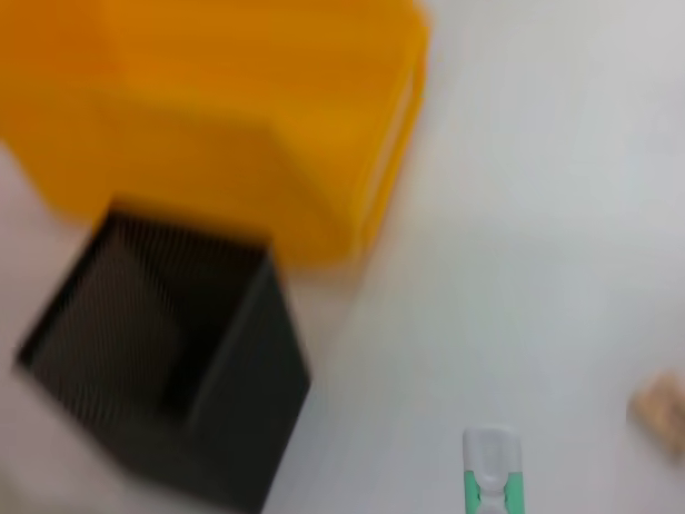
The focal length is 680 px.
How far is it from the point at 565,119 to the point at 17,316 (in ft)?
1.042

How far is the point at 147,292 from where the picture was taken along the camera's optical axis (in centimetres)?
28.2

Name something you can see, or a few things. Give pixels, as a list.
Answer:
- pen holder [162, 369]

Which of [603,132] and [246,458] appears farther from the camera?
[603,132]

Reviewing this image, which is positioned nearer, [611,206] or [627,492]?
[627,492]

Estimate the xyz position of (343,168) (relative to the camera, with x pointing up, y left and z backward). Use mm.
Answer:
(50, 0, -382)

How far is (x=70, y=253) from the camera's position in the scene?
375 millimetres

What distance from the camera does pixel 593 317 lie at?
320mm

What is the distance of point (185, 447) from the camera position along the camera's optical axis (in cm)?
23.1

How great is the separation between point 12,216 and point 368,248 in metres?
0.213

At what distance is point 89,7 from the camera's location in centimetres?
38.5

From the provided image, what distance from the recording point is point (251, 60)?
1.337 ft

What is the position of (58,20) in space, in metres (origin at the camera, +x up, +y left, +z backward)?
(0.127, 0.152, -0.365)

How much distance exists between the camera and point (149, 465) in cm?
26.5

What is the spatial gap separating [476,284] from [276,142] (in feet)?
0.416

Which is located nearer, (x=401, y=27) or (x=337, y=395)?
(x=337, y=395)

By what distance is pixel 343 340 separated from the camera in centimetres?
32.7

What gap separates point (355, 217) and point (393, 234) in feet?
0.182
